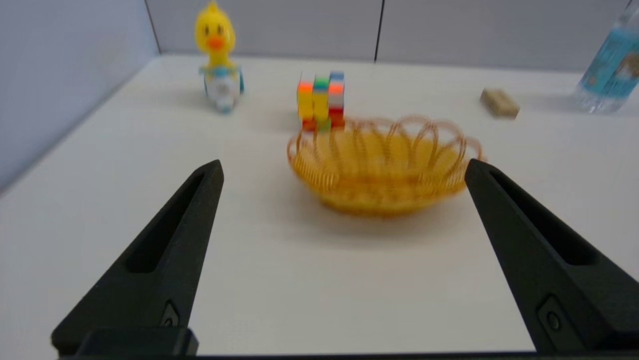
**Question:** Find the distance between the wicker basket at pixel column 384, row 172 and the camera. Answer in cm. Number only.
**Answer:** 35.0

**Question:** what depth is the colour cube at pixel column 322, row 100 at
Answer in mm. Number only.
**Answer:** 392

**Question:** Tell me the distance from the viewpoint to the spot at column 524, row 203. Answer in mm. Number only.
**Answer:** 96

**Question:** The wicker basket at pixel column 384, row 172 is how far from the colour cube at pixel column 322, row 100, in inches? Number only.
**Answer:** 4.7

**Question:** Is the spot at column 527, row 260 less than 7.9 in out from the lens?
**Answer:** yes

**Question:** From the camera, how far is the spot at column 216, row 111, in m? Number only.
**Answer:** 0.457

